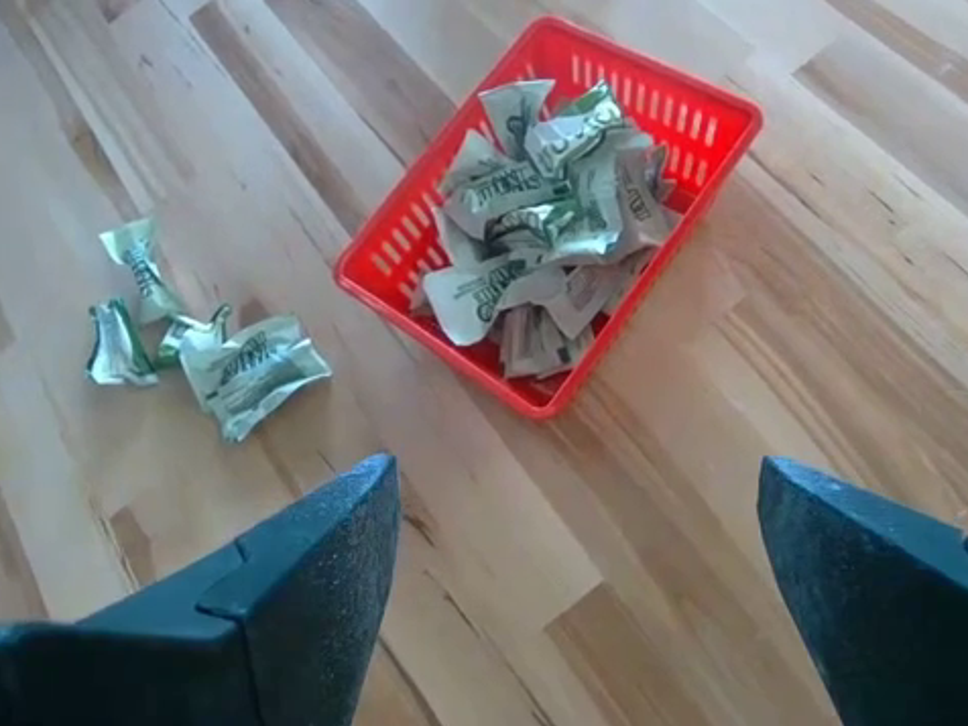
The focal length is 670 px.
Question: I'd like to know the width of the smaller wrapper near [118, 365]. Report lengths in centimetres.
Answer: 2.9 centimeters.

Question: Need depth of the smaller wrapper near [118, 365] from the camera.
1. 20.9 centimeters
2. 33.6 centimeters
3. 87.2 centimeters
4. 54.1 centimeters
Answer: 2.

Question: Tell me how far into the scene the red basket near [698, 118] sits, measured from the camera.
1. 41.6 centimeters
2. 61.8 centimeters
3. 28.1 centimeters
4. 91.7 centimeters
Answer: 3.

